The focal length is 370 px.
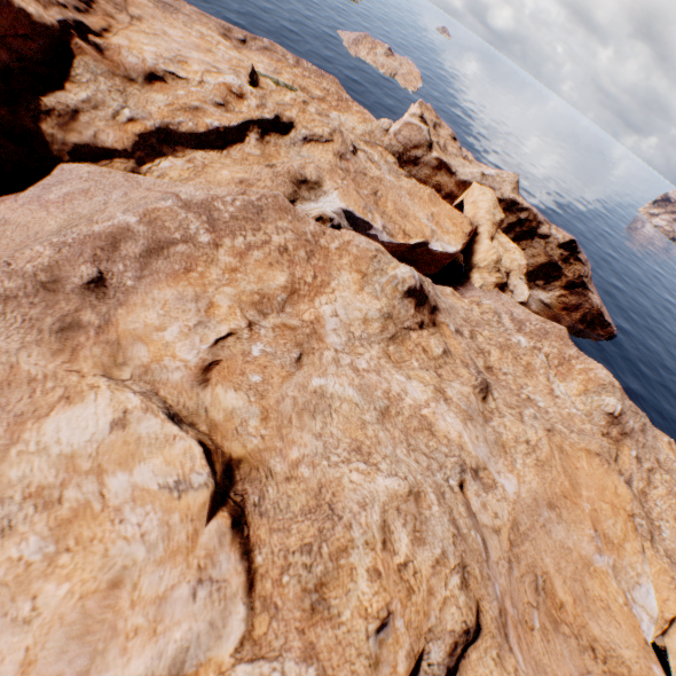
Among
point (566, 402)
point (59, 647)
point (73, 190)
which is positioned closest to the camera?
point (59, 647)

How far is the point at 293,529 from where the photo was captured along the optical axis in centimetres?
1385

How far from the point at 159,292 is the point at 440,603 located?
18.2 metres

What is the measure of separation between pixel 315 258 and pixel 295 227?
2.58 m

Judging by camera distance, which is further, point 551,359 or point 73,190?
point 551,359

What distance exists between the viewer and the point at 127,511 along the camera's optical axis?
39.1 feet

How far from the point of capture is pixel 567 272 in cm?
6123

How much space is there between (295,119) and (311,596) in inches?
1575

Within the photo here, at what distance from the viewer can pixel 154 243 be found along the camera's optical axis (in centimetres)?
1902

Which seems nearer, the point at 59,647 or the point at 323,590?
the point at 59,647

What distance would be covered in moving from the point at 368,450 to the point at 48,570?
11786 mm

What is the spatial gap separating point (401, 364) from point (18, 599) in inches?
778

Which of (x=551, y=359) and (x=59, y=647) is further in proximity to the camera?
(x=551, y=359)

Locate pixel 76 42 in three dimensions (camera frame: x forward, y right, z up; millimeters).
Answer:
(27410, -19119, 21571)

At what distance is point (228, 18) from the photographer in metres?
76.9

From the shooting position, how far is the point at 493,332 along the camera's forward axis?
32.2m

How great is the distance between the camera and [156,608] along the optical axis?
1089 cm

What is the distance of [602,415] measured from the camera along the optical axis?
119ft

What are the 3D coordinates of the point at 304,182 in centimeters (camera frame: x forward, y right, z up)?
(2966, -269, 1246)

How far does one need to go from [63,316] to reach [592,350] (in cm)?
7085

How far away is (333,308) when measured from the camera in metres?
23.7

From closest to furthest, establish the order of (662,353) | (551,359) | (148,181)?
(148,181) < (551,359) < (662,353)

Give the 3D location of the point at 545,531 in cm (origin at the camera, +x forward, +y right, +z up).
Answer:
(1967, 1135, -1052)
